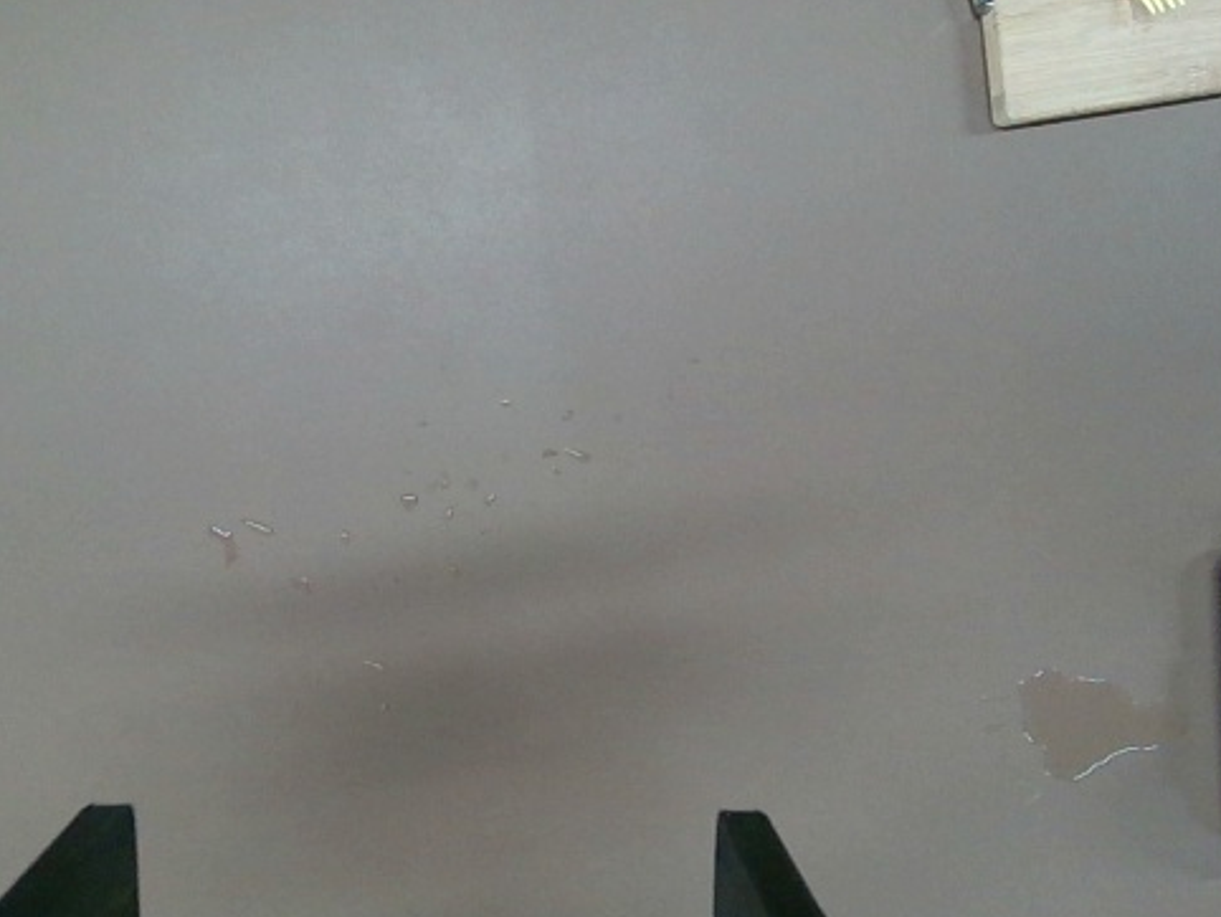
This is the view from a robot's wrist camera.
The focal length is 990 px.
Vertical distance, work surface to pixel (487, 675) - 0.0 cm
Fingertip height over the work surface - 39.0 cm
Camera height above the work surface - 54.5 cm
